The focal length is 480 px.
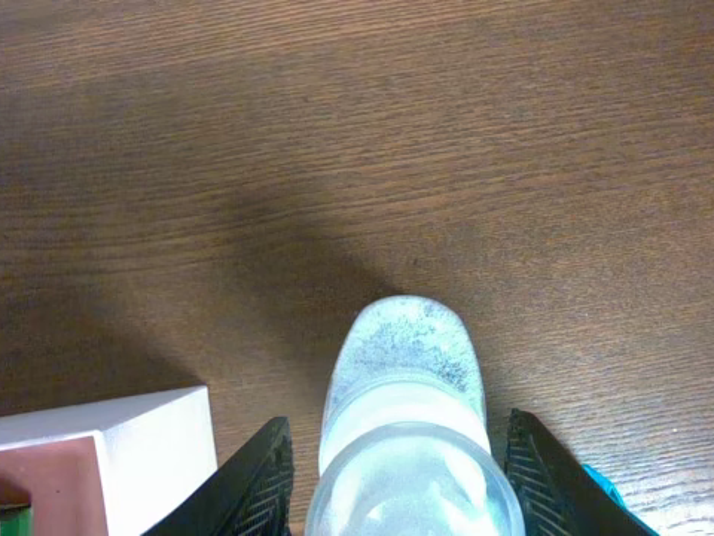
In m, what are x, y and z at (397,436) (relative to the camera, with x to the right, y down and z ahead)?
(0.007, 0.028, 0.079)

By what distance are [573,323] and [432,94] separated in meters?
0.138

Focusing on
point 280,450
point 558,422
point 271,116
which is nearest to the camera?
point 280,450

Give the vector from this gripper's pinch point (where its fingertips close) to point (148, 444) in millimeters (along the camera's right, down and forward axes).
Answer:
(-80, 29, 82)

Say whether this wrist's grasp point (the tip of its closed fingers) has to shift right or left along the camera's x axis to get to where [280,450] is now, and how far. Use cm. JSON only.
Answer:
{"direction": "left", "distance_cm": 1.8}

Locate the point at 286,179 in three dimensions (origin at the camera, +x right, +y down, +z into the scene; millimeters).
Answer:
(-36, -46, 250)

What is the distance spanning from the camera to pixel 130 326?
0.248 meters

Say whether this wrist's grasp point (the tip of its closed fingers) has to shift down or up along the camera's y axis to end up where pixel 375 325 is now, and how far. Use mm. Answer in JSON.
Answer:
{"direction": "up", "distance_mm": 18}

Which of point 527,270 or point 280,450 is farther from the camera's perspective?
point 527,270

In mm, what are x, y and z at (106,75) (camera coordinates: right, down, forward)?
(-132, -102, 261)

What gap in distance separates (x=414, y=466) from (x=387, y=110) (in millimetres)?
209

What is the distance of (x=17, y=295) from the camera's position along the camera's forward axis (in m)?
0.252

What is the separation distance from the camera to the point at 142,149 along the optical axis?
0.256 meters

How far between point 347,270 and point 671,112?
18.9cm

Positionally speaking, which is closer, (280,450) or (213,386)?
(280,450)

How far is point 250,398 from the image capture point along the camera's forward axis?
241 millimetres

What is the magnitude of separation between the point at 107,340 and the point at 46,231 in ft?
0.214

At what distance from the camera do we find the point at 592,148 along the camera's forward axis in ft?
0.800

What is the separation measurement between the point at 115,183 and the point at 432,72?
0.175m

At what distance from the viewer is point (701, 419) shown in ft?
0.750

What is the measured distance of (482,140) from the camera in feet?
0.810

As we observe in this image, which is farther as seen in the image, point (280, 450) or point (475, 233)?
point (475, 233)

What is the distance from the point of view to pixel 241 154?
0.253m

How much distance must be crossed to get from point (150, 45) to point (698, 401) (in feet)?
1.103

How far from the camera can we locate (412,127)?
25.0 centimetres

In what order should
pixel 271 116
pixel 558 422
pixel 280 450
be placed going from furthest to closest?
pixel 271 116 > pixel 558 422 > pixel 280 450

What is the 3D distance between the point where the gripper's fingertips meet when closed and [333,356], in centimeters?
14.7
